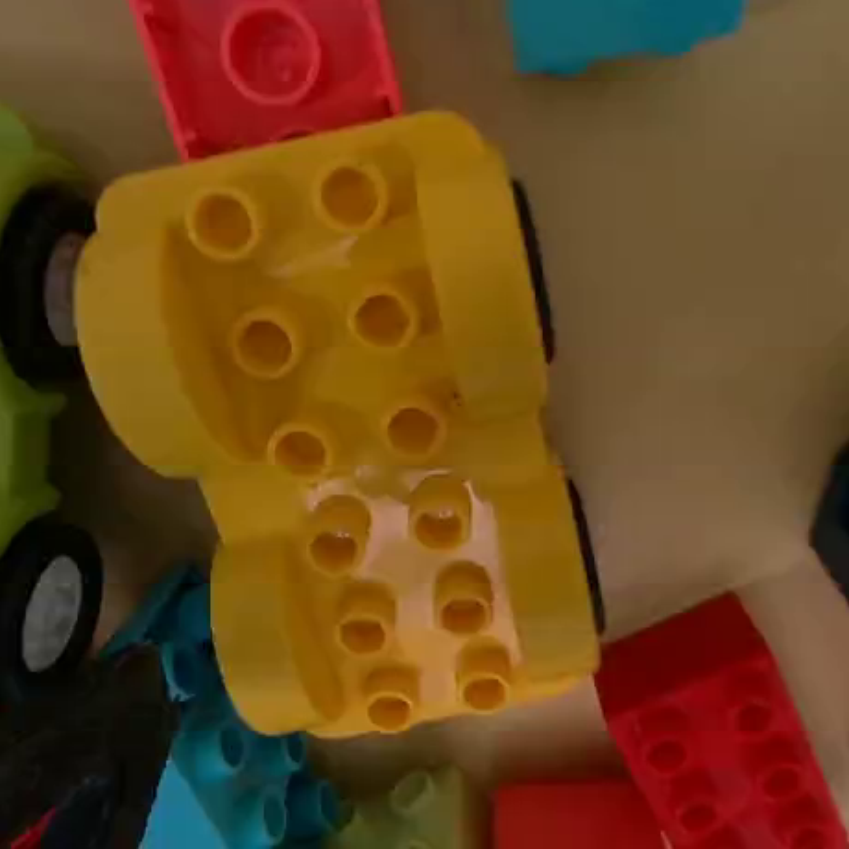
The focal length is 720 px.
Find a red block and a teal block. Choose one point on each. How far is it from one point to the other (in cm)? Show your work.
Red block: pixel (259, 47), depth ≈ 9.9 cm
Teal block: pixel (628, 4), depth ≈ 9.7 cm
Gap across the image ≈ 5.1 cm
Depth gap = 9.9 - 9.7 = 0.2 cm
Straight-line distance = sqrt(gap across the image^2 + depth gap^2) = sqrt(5.1^2 + 0.2^2) = 5.1 cm
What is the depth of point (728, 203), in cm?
12.1
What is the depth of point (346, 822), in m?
0.141
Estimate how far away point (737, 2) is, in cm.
9.7
